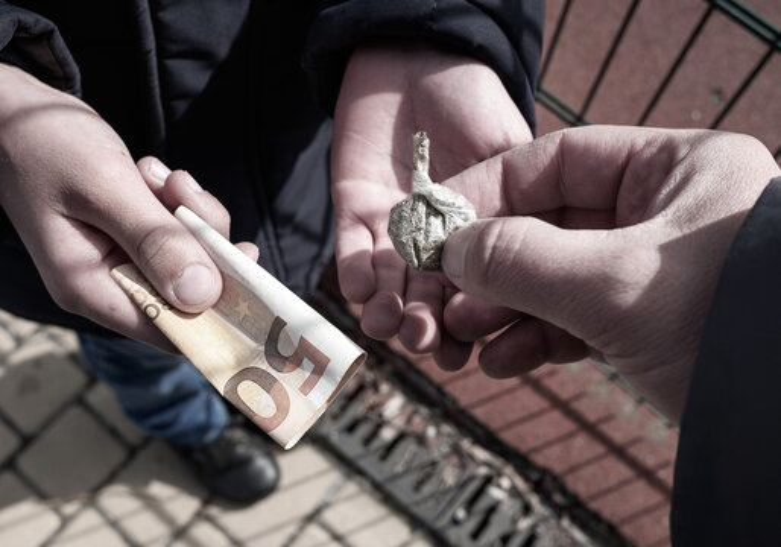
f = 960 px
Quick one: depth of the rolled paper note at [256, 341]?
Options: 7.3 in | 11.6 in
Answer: 11.6 in
